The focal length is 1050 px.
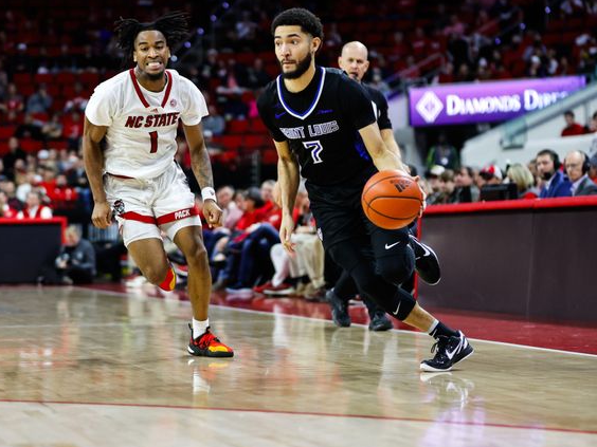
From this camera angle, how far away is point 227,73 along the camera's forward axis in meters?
22.6

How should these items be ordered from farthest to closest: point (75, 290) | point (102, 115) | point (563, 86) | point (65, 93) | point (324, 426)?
point (65, 93), point (563, 86), point (75, 290), point (102, 115), point (324, 426)

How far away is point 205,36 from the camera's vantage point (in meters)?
24.4

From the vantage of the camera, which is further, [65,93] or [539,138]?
[65,93]

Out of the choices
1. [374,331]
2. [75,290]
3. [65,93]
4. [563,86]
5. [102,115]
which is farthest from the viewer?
[65,93]

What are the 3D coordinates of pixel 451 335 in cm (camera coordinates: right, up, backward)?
(81, -60, -565)

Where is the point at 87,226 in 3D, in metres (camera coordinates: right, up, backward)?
(-3.55, -0.05, -17.63)

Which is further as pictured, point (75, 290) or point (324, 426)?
point (75, 290)

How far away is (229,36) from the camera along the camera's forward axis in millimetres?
24298

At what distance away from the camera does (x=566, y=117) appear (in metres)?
15.8

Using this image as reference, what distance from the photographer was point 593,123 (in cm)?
1414

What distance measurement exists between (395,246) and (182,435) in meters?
2.10

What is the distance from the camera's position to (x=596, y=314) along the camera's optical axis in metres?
8.56

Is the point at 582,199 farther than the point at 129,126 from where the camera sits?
Yes

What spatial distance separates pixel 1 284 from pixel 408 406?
12392mm

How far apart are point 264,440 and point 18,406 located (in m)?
1.28

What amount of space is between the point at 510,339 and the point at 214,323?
8.60 feet

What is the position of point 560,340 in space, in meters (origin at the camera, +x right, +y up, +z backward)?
(1.79, -0.80, -7.24)

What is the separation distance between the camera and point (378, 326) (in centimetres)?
804

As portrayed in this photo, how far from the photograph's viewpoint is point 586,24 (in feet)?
64.0

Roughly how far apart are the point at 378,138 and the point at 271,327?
129 inches

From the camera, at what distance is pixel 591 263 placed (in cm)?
870

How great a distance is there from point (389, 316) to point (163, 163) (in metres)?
3.49
